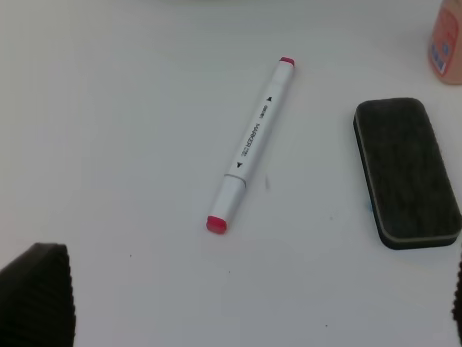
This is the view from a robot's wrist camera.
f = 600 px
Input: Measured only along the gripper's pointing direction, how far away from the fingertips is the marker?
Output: 251 millimeters
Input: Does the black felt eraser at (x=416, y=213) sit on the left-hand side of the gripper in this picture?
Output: No
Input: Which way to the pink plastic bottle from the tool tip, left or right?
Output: Right
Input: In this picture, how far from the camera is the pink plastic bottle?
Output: 425 millimeters
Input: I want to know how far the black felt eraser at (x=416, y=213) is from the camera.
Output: 381 millimeters
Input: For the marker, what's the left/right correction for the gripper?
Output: 8 millimeters left
